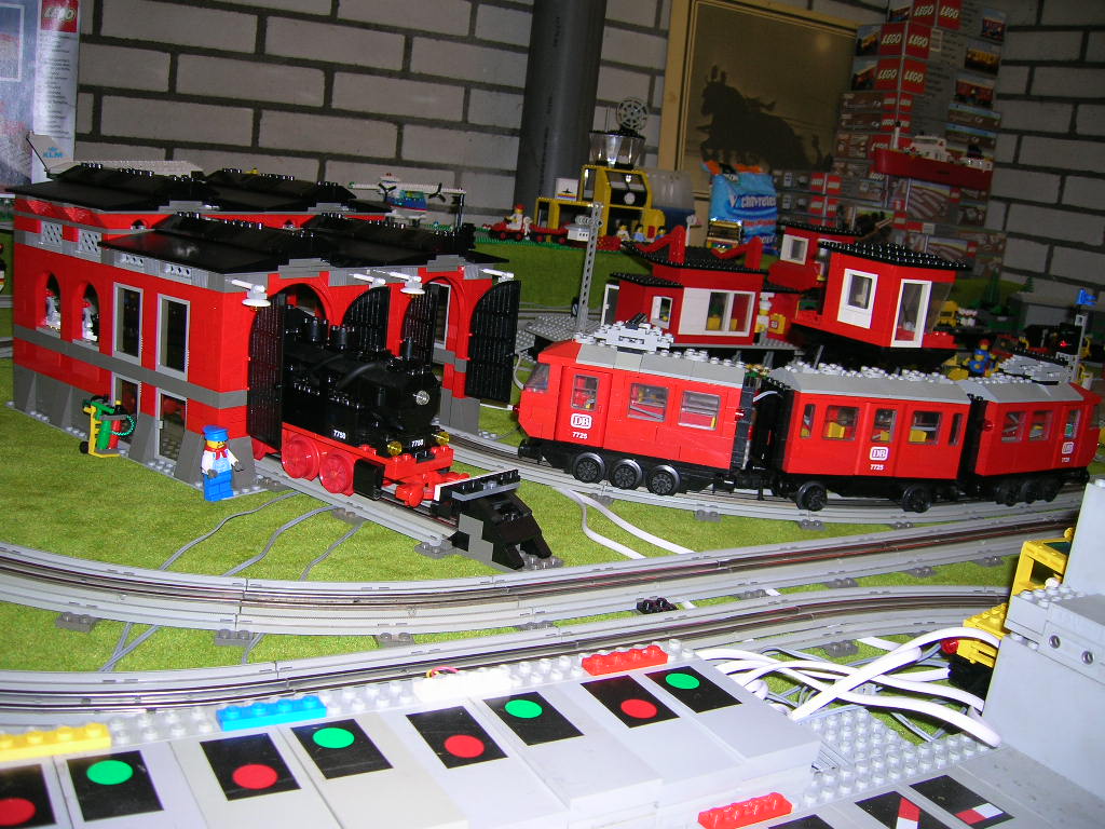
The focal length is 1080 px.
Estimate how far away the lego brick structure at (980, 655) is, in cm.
48.8
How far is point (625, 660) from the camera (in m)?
0.396
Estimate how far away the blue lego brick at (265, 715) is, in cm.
34.1
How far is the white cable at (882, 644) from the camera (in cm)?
50.7
